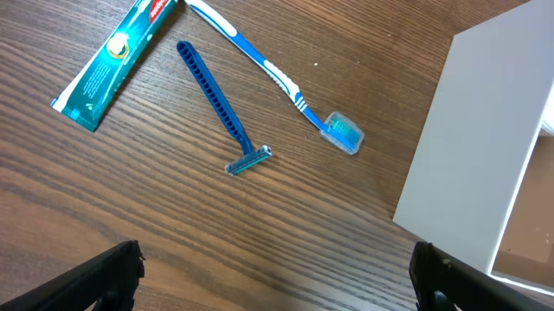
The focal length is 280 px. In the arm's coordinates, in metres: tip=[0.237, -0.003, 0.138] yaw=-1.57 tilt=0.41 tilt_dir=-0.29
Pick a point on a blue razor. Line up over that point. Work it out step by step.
Blue razor: at (254, 156)
Spot straight below the gripper: (255, 183)
Offset right in the image: about -0.001 m
Offset up in the image: about 0.024 m
Image right, in the arm's axes = (cos(yaw), sin(yaw)) = (cos(-1.57), sin(-1.57)) = (0.001, -1.000)
Image up, in the arm's axes = (-sin(yaw), cos(yaw)) = (1.000, 0.001)
Move = offset right * image right + offset up * image up = -0.001 * (0.001, -1.000) + 0.024 * (1.000, 0.001) = (0.024, 0.001) m
New position = tip + move = (0.237, -0.003) + (0.024, 0.001) = (0.261, -0.002) m
Distance to move = sqrt(0.024^2 + 0.001^2) = 0.024 m
Lined up to begin with (within 0.02 m)? 0.024 >= 0.02, so no
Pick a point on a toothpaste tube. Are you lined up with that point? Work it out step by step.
Toothpaste tube: at (83, 99)
Spot straight below the gripper: (255, 183)
Offset right in the image: about -0.133 m
Offset up in the image: about 0.067 m
Image right, in the arm's axes = (cos(yaw), sin(yaw)) = (cos(-1.57), sin(-1.57)) = (0.001, -1.000)
Image up, in the arm's axes = (-sin(yaw), cos(yaw)) = (1.000, 0.001)
Move = offset right * image right + offset up * image up = -0.133 * (0.001, -1.000) + 0.067 * (1.000, 0.001) = (0.067, 0.133) m
New position = tip + move = (0.237, -0.003) + (0.067, 0.133) = (0.304, 0.130) m
Distance to move = sqrt(0.067^2 + 0.133^2) = 0.149 m
Lined up (within 0.02 m)? 0.149 >= 0.02, so no
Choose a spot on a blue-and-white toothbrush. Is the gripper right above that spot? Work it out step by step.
Blue-and-white toothbrush: at (341, 132)
Spot straight below the gripper: (255, 183)
Offset right in the image: about 0.071 m
Offset up in the image: about 0.044 m
Image right, in the arm's axes = (cos(yaw), sin(yaw)) = (cos(-1.57), sin(-1.57)) = (0.001, -1.000)
Image up, in the arm's axes = (-sin(yaw), cos(yaw)) = (1.000, 0.001)
Move = offset right * image right + offset up * image up = 0.071 * (0.001, -1.000) + 0.044 * (1.000, 0.001) = (0.044, -0.071) m
New position = tip + move = (0.237, -0.003) + (0.044, -0.071) = (0.281, -0.074) m
Distance to move = sqrt(0.044^2 + (-0.071)^2) = 0.084 m
Lined up (within 0.02 m)? 0.084 >= 0.02, so no
